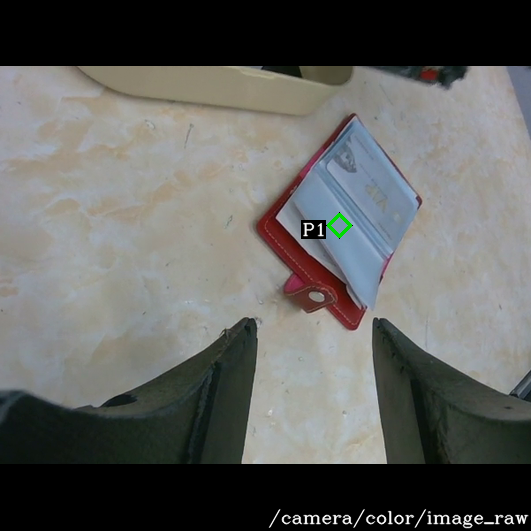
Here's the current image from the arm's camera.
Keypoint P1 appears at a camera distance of 10.9 inches.
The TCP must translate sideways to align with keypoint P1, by 0.7 inches right.
